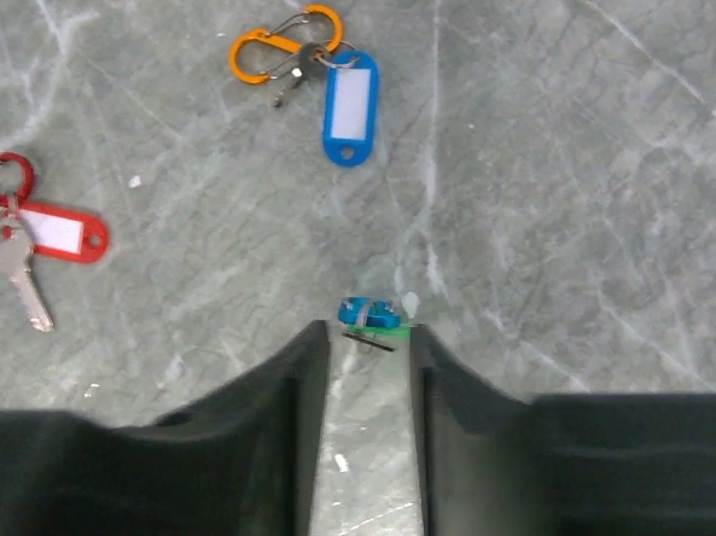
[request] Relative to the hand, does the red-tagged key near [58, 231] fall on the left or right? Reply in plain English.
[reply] From the hand's current position, the red-tagged key near [58, 231] is to the left.
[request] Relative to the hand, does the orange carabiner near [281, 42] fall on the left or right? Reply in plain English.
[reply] From the hand's current position, the orange carabiner near [281, 42] is to the left.
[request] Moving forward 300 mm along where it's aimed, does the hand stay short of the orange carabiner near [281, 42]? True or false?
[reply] False.
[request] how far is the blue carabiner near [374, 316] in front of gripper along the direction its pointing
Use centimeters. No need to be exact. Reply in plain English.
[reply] Measured along the approach axis, the fingertips are short of the blue carabiner near [374, 316] by 2 cm.
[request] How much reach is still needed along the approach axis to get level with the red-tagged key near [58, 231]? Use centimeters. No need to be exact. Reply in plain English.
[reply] In the pointing direction, the distance still to close between the jaws and the red-tagged key near [58, 231] is 6 cm.
